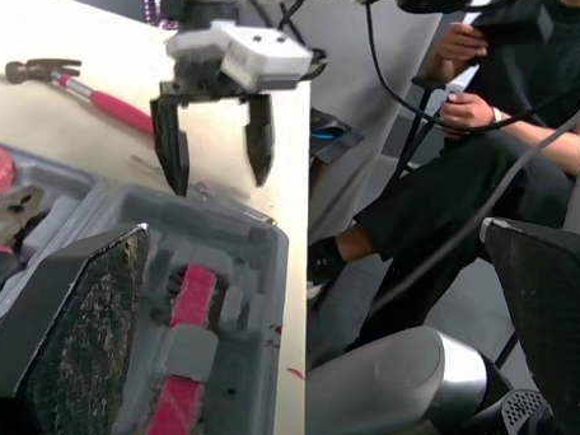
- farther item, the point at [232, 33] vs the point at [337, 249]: The point at [337, 249].
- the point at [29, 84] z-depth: 43.9 centimeters.
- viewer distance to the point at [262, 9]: 33.2 centimeters.
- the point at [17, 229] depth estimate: 25.8 centimeters.
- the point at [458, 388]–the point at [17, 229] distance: 31.0 centimeters.
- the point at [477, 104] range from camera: 97.4 centimeters.
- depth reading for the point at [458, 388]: 37.0 centimeters.
